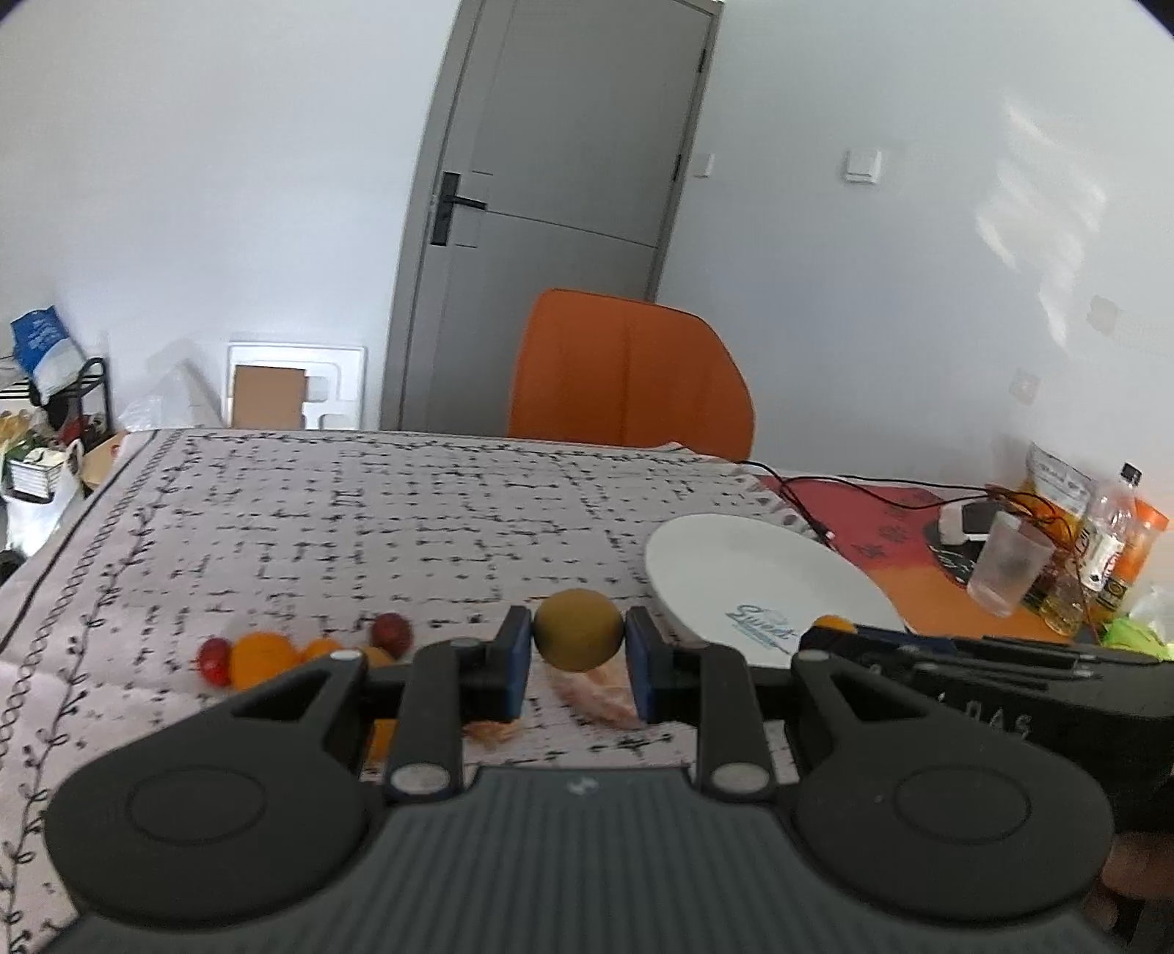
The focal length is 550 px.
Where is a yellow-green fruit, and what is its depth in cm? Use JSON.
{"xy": [577, 624], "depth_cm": 14.2}
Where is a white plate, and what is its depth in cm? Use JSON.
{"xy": [743, 584], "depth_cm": 41.8}
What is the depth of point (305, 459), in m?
0.462
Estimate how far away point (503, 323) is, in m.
1.741
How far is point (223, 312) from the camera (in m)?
1.386
